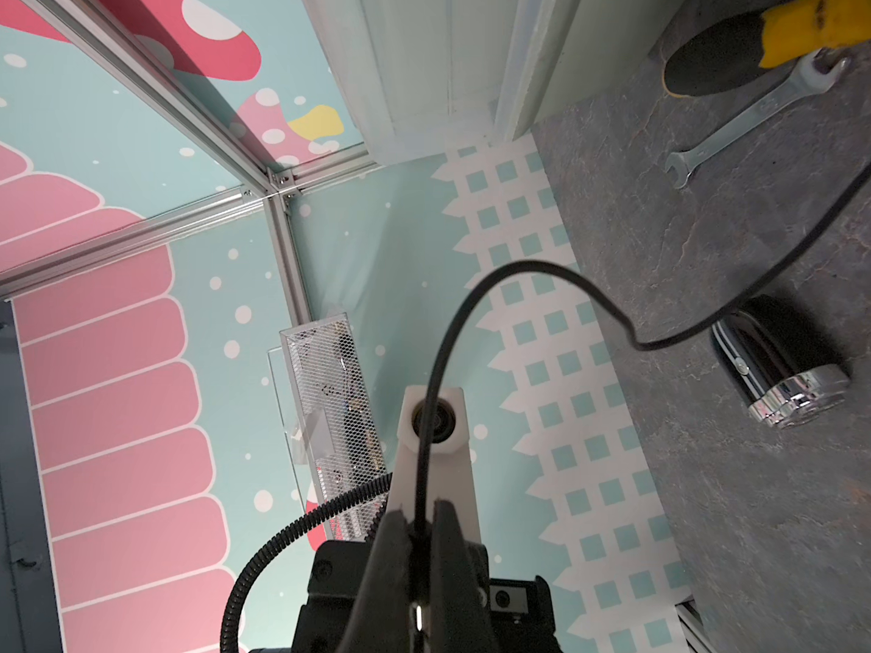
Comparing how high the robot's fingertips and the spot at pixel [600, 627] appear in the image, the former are higher.
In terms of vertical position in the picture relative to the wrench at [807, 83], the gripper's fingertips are further down.
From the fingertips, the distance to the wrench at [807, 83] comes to 25.7 centimetres.
